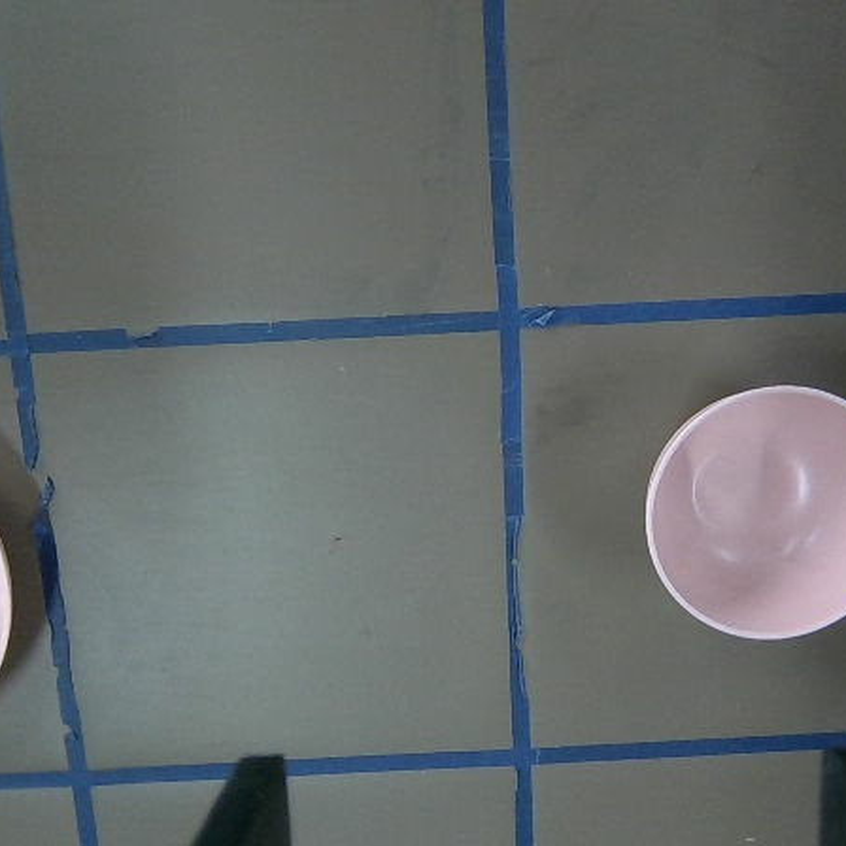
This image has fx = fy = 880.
The bowl near <777, 512>: nearer than 21 centimeters to the end effector's fingertips? (Y/N) N.
